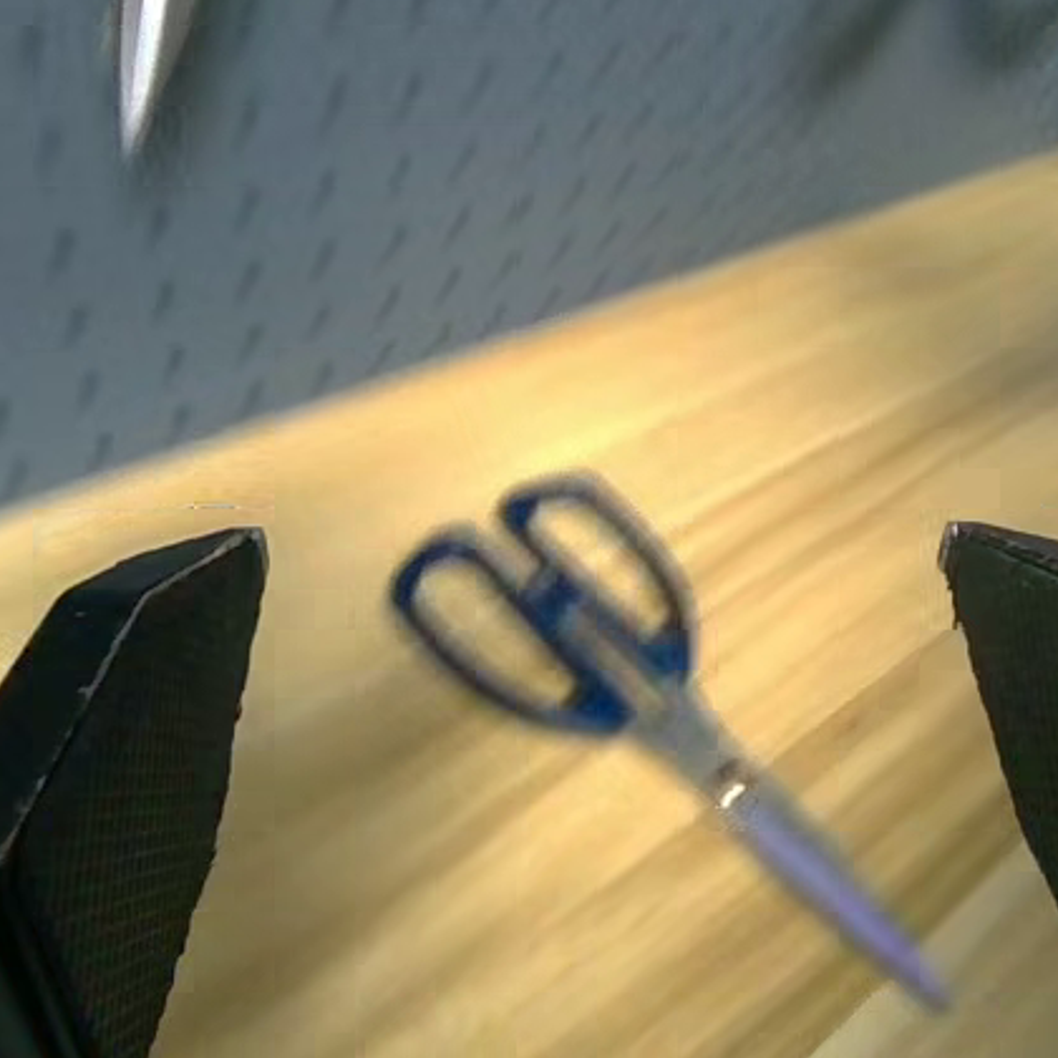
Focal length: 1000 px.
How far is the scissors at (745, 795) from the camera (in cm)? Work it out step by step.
Physical size ≈ 15.2 cm
Opposite edges: (524, 574), (946, 996)
Size in the image = √((946 - 524)² + (996 - 574)²) = 597 px
Distance = focal length × physical size / size in the image = 1000 × 15.2 / 597 = 25.5 cm
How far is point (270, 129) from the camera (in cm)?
25.0
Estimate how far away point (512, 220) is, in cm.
32.7
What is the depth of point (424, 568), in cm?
29.6
